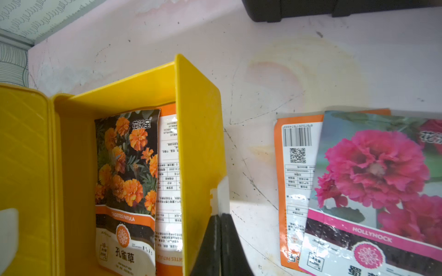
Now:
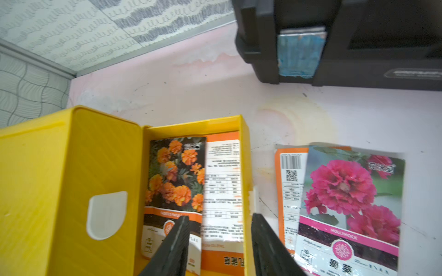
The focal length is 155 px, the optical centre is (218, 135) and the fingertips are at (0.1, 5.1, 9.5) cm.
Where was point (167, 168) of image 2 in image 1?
[114, 156]
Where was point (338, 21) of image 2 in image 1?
out of view
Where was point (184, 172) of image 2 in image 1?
[133, 160]
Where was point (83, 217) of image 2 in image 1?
out of view
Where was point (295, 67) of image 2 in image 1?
out of view
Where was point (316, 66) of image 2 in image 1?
out of view
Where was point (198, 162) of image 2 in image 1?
[149, 146]
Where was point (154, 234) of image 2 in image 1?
[108, 239]
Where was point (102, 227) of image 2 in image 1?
out of view
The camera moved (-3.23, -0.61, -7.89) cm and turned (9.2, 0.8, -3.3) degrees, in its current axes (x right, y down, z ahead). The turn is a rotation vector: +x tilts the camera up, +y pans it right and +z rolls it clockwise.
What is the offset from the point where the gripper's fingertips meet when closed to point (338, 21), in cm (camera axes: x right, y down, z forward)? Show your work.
Same point in image 1: out of view, so can't triangulate
Estimated depth ≈ 13.7 cm
Right of the camera ≈ 10.6 cm
Down from the camera ≈ -9.4 cm
From the fingertips = (right, down, depth) - fingertips = (10.6, -9.4, 13.7) - (0.1, 5.1, 9.5) = (10.5, -14.5, 4.2) cm
Between the fingers? no
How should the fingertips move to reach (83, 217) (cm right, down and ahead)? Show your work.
Same point in image 1: out of view, so can't triangulate
Estimated depth ≈ 13.5 cm
Right of the camera ≈ -11.8 cm
Down from the camera ≈ 6.8 cm
From the fingertips = (right, down, depth) - fingertips = (-11.8, 6.8, 13.5) - (0.1, 5.1, 9.5) = (-11.9, 1.7, 4.0) cm
Between the fingers? no
